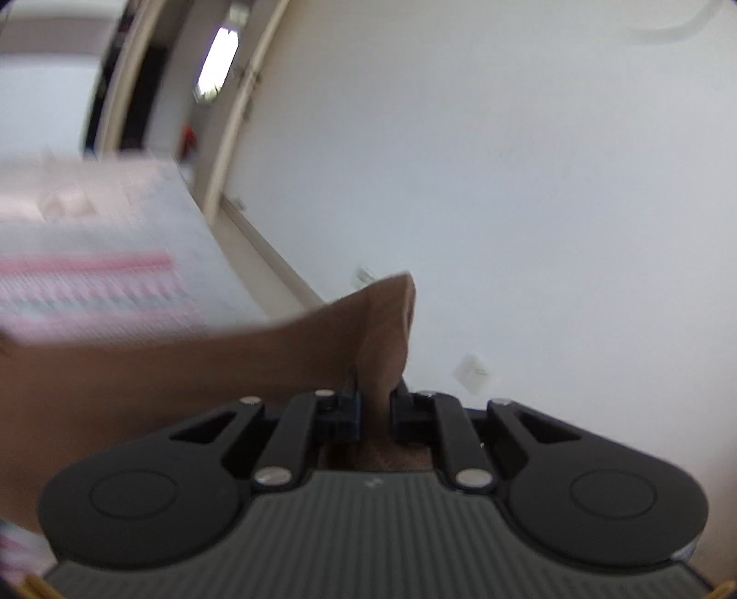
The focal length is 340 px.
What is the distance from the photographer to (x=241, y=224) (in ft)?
5.716

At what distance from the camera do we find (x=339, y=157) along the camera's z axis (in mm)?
1203

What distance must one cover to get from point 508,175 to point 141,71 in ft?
11.466

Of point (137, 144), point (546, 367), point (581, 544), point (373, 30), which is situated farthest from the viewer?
point (137, 144)

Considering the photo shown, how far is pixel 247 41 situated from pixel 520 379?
2289 mm

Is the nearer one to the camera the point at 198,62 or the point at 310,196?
the point at 310,196

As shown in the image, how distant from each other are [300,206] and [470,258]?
79.6 centimetres

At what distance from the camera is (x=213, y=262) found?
56.4 cm

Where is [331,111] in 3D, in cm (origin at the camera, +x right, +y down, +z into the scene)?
(-15.6, -74.4, 120.9)

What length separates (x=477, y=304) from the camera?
0.890m

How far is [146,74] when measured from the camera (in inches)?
89.15

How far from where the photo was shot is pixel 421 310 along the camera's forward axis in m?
1.018

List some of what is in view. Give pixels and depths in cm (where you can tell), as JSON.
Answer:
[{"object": "bare white wall", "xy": [507, 184], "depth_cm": 79.4}, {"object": "brown fabric", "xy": [184, 369]}]

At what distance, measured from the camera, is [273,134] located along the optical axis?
1.495 meters

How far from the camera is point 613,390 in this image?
0.656 m

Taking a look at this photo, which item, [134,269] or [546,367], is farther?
[546,367]

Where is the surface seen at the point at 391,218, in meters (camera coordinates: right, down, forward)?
(0.064, -0.256, 1.063)

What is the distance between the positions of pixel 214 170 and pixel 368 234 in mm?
1257
